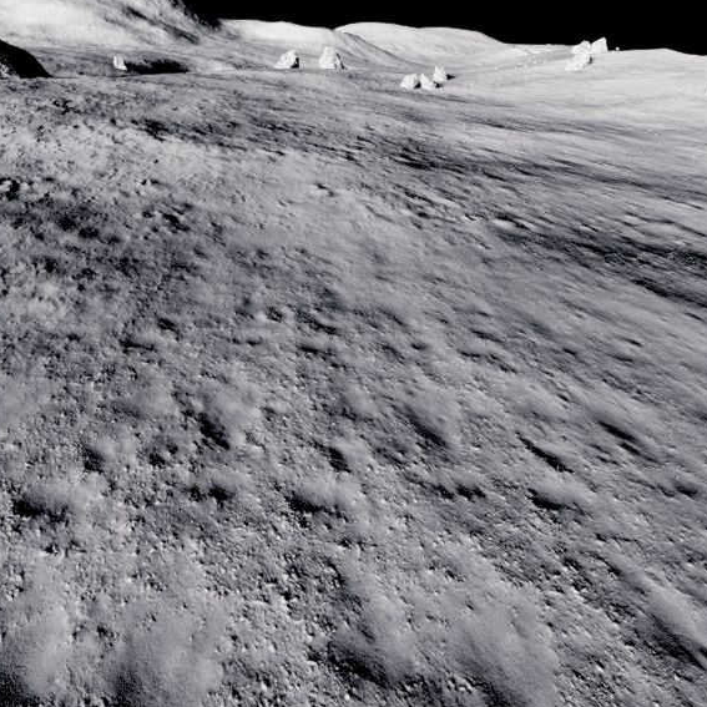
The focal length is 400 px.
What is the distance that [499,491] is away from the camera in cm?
704

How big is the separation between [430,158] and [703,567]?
2854cm

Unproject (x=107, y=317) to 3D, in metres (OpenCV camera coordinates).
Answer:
(-6.20, -0.92, 9.92)

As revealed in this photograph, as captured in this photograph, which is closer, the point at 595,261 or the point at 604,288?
the point at 604,288

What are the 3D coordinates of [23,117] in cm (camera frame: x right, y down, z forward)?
(-2352, -1678, 2745)

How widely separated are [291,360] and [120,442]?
3762mm

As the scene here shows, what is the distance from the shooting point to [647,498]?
23.8 ft

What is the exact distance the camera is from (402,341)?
10.3 meters

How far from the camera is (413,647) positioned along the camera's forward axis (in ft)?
16.8

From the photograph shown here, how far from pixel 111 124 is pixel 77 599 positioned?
34.2m

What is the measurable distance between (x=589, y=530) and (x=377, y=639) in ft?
12.8

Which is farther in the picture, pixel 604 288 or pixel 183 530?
pixel 604 288

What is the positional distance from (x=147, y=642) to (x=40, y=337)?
293 inches

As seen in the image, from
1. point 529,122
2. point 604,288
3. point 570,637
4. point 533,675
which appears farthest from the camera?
point 529,122

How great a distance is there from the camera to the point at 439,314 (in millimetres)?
11551

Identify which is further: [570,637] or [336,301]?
[336,301]

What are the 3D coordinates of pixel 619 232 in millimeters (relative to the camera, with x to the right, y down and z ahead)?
(12646, -5785, 19131)

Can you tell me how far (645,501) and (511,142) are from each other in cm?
3826

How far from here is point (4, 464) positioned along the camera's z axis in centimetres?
649

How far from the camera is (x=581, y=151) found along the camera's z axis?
35.9m

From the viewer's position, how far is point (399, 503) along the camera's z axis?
667 cm

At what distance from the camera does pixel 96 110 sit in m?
32.4

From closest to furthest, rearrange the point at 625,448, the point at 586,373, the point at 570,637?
the point at 570,637 → the point at 625,448 → the point at 586,373
